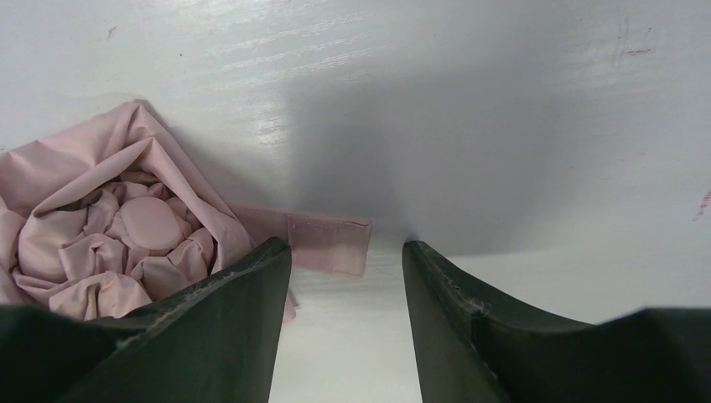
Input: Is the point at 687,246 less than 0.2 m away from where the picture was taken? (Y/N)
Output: Y
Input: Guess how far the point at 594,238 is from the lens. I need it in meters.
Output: 0.139 m
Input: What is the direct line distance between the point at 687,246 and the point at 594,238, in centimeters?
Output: 3.5 cm
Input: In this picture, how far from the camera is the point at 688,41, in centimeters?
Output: 9.9 cm
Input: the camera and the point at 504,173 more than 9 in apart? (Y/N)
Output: N
